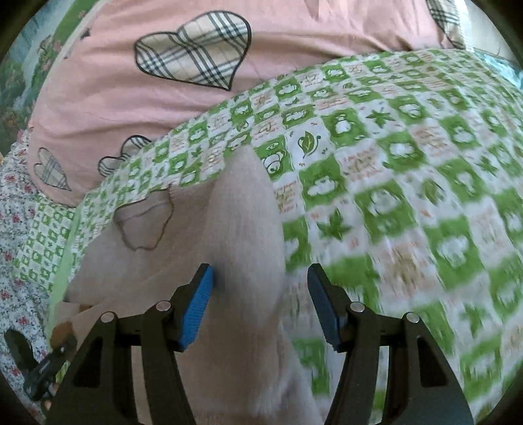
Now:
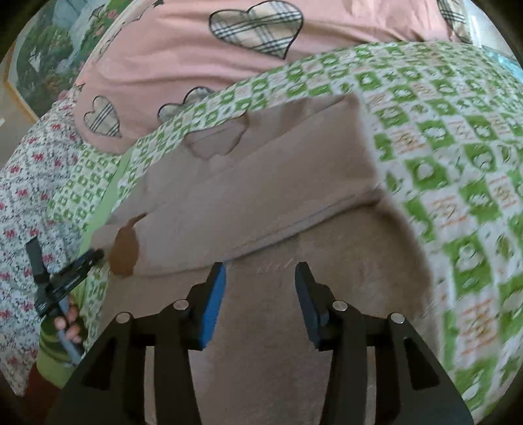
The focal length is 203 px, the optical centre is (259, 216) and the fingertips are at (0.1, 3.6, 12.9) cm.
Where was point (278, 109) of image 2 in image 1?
[211, 182]
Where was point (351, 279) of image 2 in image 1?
out of view
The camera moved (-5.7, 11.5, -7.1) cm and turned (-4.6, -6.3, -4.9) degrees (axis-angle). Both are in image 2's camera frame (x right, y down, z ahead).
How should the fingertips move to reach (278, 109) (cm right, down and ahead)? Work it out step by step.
Same point in image 1: (211, 182)
Lens distortion: too large to triangulate
Depth ≈ 29.3 cm
Right of the camera ≈ 3.1 cm
Down from the camera ≈ -17.3 cm
From the fingertips = (right, down, depth) - fingertips = (3.1, -17.3, 29.3) - (0.1, 3.6, 12.9) = (3.0, -20.9, 16.4) cm
Between the fingers? no
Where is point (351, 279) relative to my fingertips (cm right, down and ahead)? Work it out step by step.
Same point in image 1: out of view, so can't triangulate
Depth ≈ 12.7 cm
Right of the camera ≈ 6.4 cm
Down from the camera ≈ 4.4 cm
From the fingertips = (right, down, depth) - fingertips = (6.4, 4.4, 12.7) - (0.1, 3.6, 12.9) = (6.3, 0.8, -0.2) cm
Between the fingers? no
